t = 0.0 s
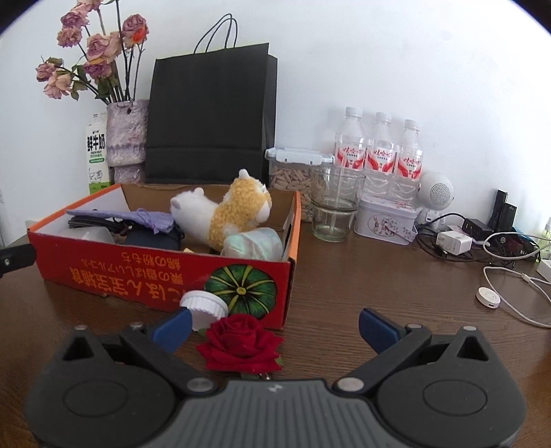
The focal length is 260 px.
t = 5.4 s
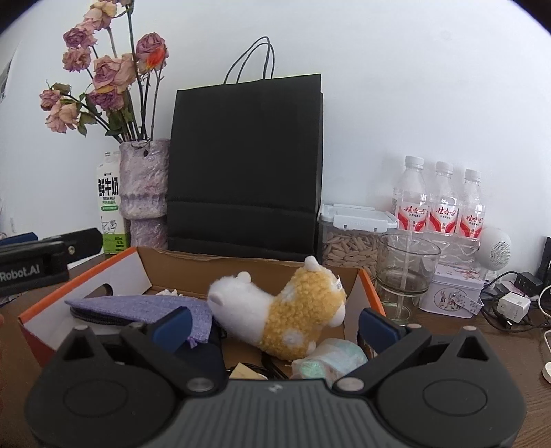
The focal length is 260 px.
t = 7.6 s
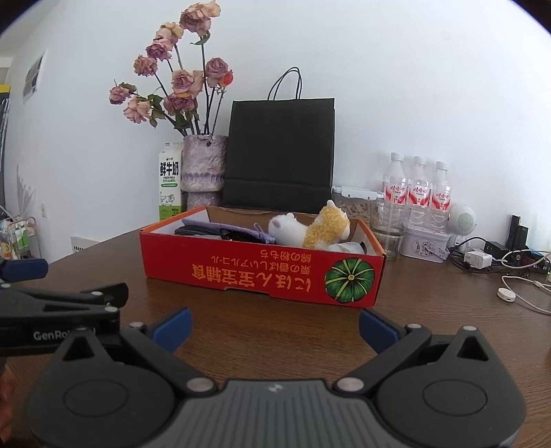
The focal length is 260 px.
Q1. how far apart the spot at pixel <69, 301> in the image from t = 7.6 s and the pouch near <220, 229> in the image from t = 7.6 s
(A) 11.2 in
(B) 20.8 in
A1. A

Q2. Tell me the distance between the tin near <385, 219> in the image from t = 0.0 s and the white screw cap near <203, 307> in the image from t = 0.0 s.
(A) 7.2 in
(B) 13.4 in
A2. B

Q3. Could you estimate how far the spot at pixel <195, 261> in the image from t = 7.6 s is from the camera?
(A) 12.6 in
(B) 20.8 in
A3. A

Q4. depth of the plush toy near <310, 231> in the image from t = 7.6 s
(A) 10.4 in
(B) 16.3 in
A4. B

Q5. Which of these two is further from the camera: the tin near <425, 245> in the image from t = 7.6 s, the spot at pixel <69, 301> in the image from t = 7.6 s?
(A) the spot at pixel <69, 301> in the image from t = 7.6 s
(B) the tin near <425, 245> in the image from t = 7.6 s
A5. B

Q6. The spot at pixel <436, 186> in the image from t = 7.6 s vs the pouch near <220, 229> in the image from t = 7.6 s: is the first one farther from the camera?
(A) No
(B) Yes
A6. B

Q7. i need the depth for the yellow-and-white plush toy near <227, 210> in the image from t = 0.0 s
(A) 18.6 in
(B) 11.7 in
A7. B

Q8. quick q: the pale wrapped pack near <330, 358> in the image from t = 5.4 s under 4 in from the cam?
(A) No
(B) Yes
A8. A

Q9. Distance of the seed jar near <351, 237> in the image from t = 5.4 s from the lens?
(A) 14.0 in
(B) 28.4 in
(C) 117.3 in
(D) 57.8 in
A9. A

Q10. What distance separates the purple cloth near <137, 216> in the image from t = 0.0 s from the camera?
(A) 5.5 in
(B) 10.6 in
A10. B

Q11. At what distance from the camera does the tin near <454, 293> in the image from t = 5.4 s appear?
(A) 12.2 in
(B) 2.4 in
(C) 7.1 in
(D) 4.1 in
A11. A

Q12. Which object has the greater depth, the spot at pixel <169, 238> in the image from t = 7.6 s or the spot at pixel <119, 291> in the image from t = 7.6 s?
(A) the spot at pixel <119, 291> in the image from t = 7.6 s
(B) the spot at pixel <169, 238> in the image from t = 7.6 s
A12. B

